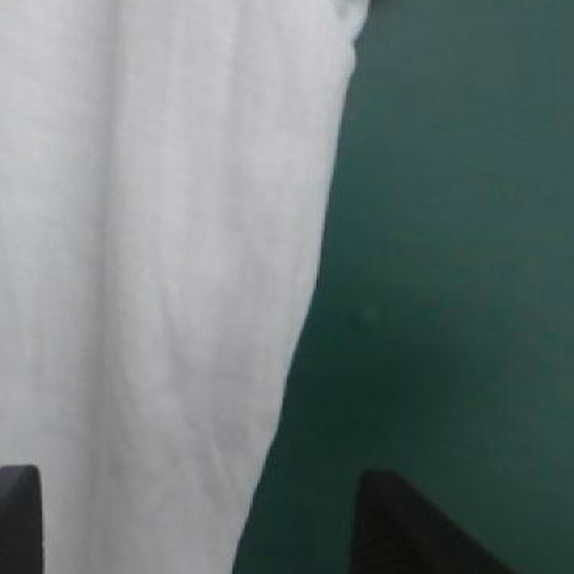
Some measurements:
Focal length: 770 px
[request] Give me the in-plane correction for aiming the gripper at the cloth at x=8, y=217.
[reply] left 40 mm / up 36 mm
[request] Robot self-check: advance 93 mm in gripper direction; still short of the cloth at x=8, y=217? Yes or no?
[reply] no
